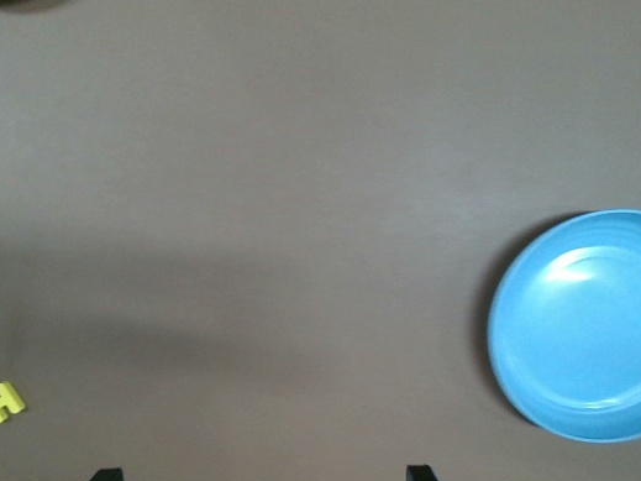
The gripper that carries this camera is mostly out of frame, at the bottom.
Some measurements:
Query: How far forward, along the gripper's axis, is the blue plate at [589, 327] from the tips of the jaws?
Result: 246 millimeters
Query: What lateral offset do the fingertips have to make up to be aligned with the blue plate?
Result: 266 millimeters to the right
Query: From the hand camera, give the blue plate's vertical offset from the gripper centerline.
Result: 7 millimeters up
